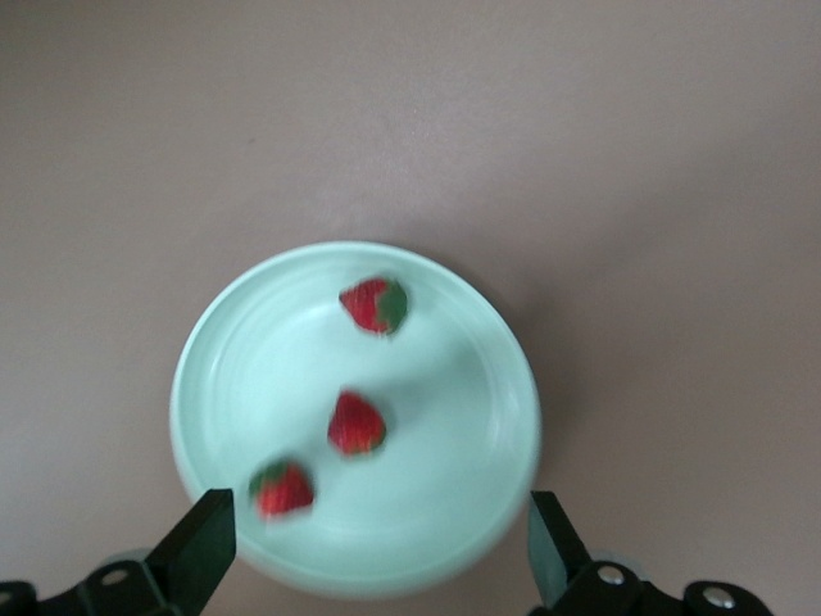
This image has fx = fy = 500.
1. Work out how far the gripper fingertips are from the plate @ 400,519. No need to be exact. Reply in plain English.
The gap between the jaw tips and the plate @ 400,519 is about 146 mm.
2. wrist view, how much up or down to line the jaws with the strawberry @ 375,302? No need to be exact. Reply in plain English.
In tool coordinates, the vertical delta from the gripper's pointing axis to the strawberry @ 375,302 is 60 mm up.
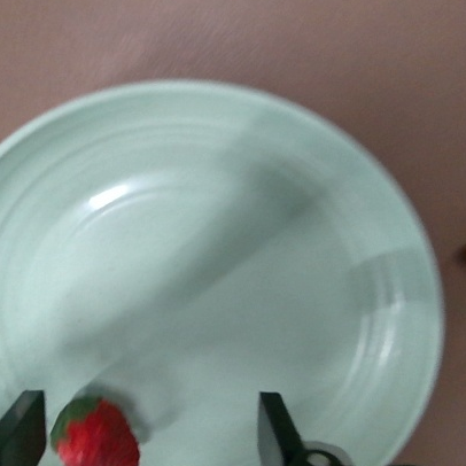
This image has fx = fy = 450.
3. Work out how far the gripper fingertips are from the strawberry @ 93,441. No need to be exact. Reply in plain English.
The gap between the jaw tips and the strawberry @ 93,441 is about 38 mm.
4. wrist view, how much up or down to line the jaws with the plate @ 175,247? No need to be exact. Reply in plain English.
In tool coordinates, the vertical delta from the gripper's pointing axis to the plate @ 175,247 is 58 mm up.
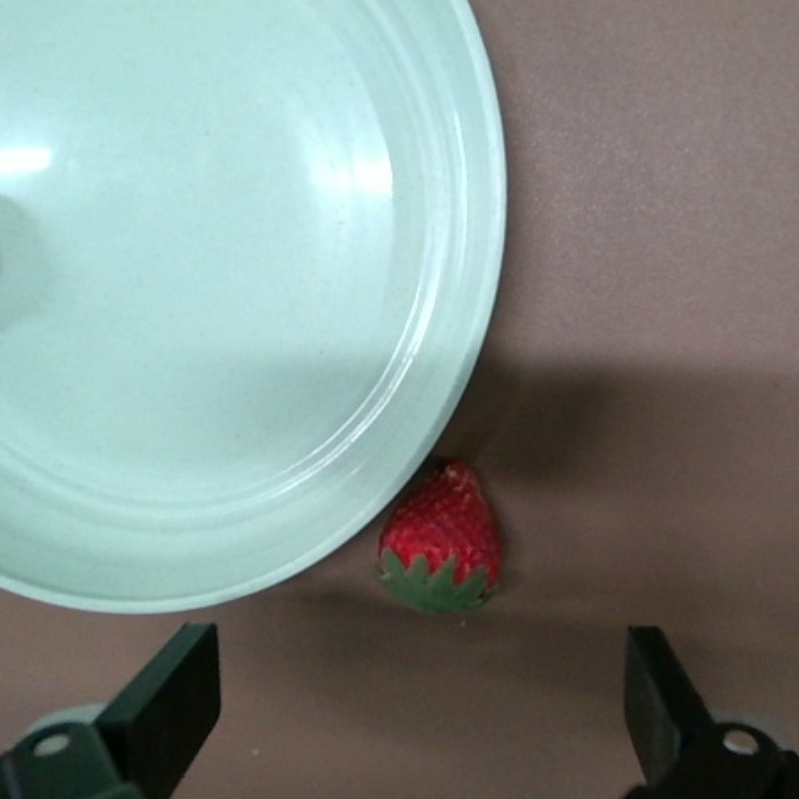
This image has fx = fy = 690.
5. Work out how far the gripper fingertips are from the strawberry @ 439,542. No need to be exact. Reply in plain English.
The gap between the jaw tips and the strawberry @ 439,542 is about 24 mm.
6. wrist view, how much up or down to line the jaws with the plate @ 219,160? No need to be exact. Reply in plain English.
In tool coordinates, the vertical delta from the gripper's pointing axis to the plate @ 219,160 is 117 mm up.
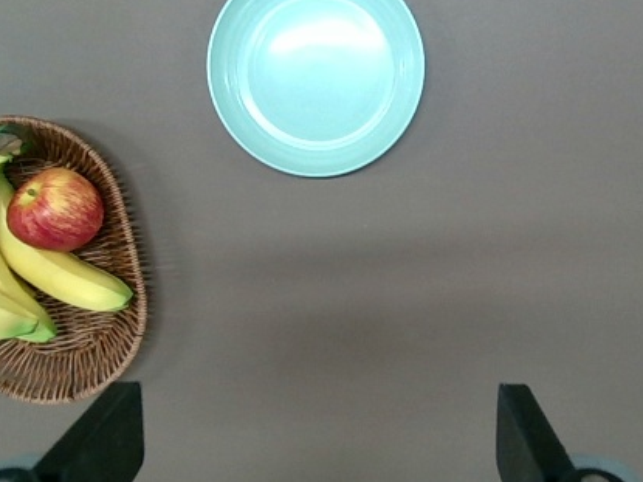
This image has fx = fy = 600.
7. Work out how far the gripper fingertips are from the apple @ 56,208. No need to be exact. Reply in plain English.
The gap between the jaw tips and the apple @ 56,208 is about 429 mm.
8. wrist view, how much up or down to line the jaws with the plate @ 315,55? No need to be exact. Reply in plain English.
In tool coordinates, the vertical delta from the gripper's pointing axis to the plate @ 315,55 is 134 mm up.
